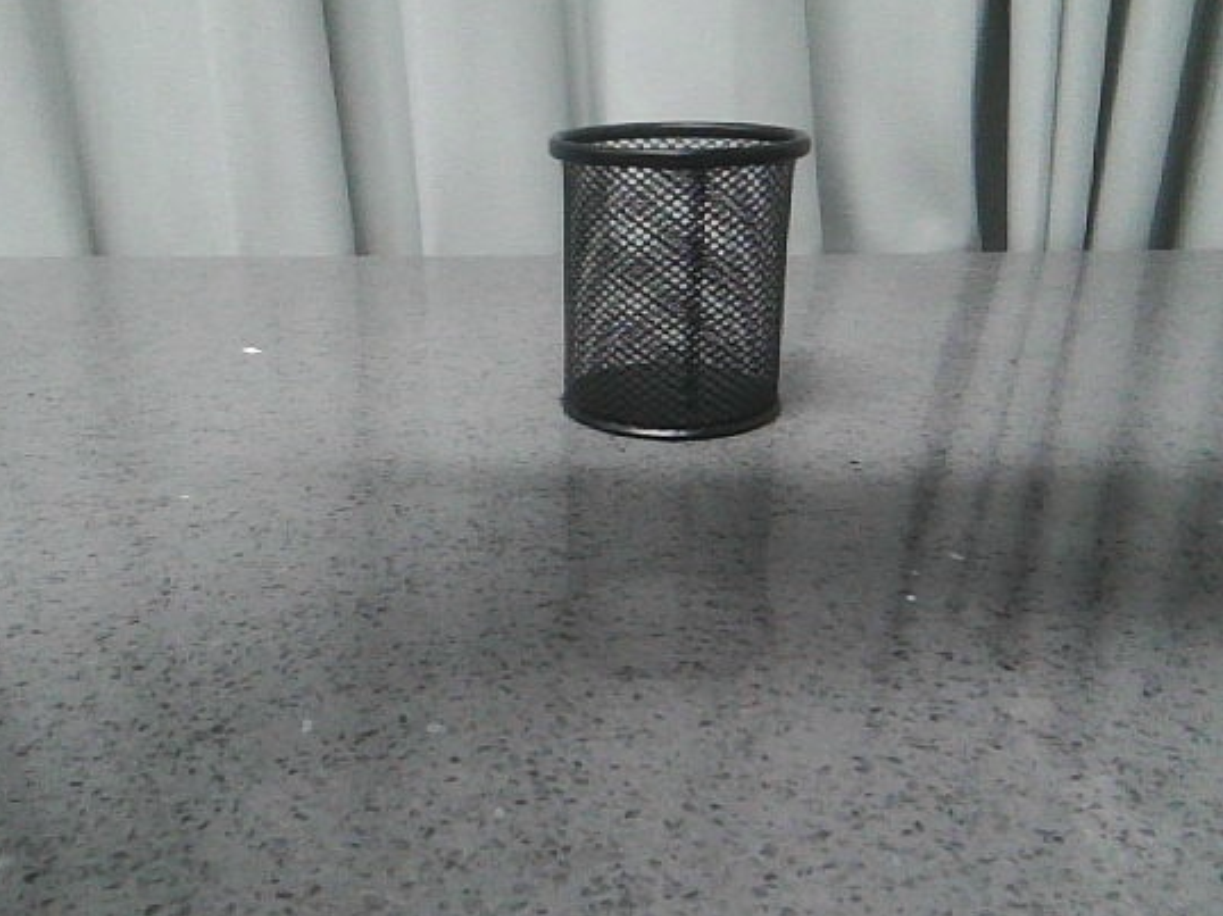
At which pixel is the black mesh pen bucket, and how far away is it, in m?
(687, 348), 0.371 m
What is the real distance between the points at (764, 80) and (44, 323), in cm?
45.4
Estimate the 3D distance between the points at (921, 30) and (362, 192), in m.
0.350
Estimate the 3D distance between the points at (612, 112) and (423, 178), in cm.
11.8
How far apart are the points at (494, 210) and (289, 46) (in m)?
0.143
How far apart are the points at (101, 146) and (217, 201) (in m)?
0.076
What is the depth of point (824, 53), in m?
0.684
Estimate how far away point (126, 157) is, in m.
0.694
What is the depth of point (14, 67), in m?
0.629
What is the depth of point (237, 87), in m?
0.629
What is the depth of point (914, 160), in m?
0.687
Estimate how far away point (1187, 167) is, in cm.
70.7
